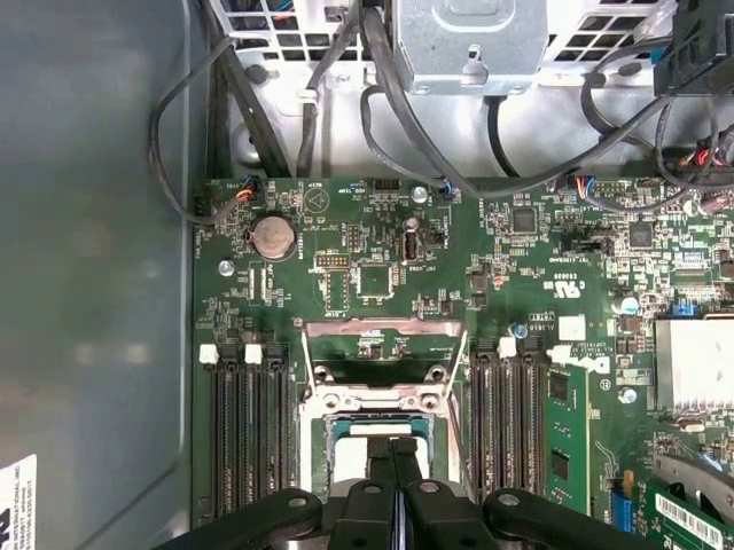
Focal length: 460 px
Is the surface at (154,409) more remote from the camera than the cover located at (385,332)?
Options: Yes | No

No

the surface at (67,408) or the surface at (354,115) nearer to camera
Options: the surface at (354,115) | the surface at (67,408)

the surface at (67,408)

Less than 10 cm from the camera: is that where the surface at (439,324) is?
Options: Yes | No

No

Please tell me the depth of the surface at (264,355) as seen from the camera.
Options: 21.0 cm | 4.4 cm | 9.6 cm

21.0 cm

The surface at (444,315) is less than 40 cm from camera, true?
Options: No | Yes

Yes

